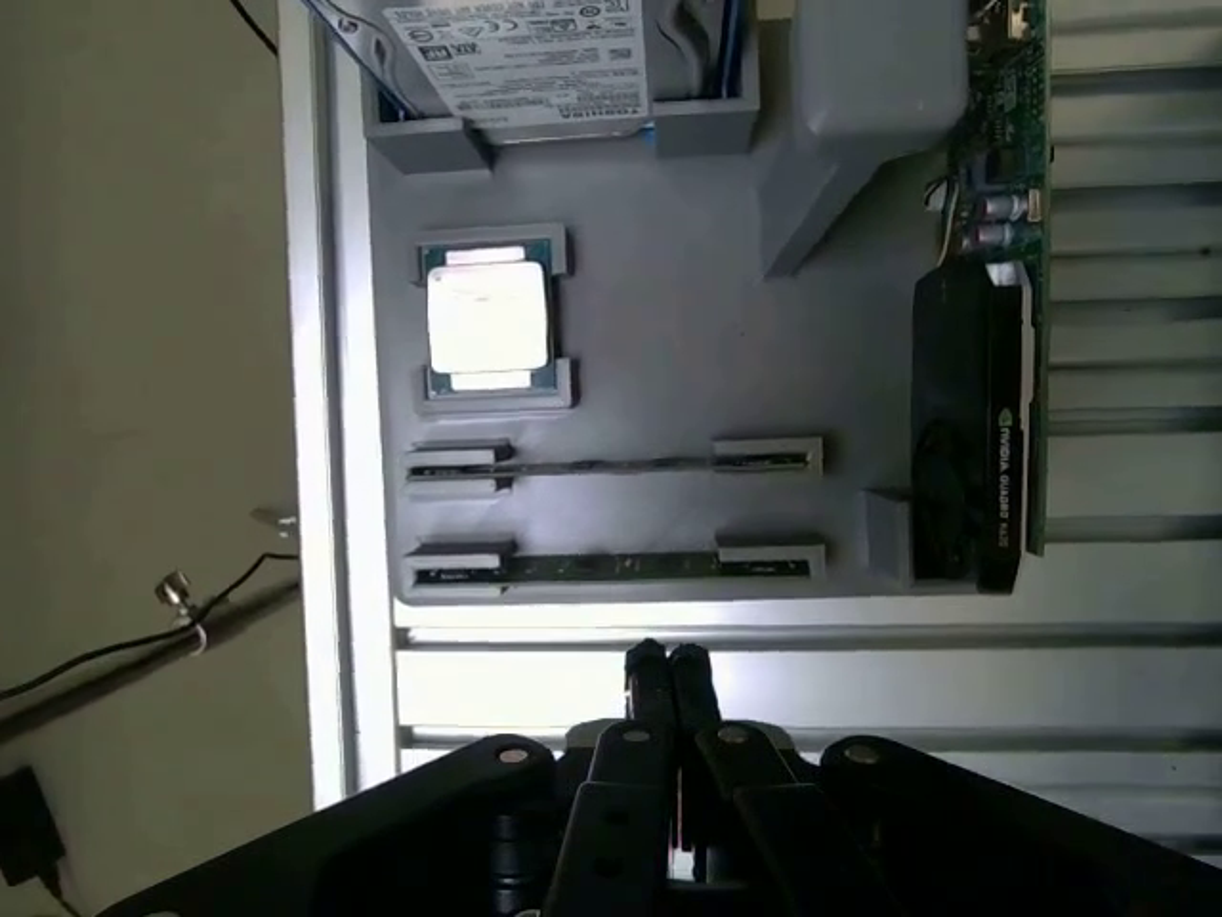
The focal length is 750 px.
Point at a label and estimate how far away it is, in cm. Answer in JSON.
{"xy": [516, 62], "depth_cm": 20.4}
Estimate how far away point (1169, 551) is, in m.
0.27
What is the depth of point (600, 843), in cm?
8.0
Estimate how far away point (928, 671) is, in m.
0.28
